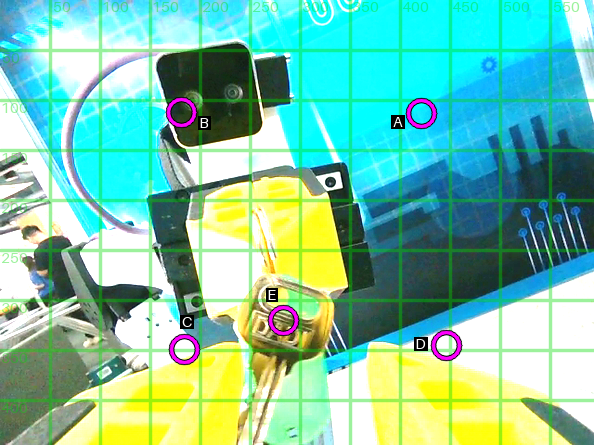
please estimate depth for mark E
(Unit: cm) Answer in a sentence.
Mark E sits about 8.4 centimetres away.
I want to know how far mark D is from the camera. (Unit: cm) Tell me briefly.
Roughly 65.3 centimetres from the viewpoint.
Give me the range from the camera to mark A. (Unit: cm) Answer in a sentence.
That's 68.8 centimetres.
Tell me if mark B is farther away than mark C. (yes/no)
No.
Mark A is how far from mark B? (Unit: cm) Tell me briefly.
Somewhere around 61.7 centimetres.
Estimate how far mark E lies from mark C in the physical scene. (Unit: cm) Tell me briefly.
44.8 centimetres or so.
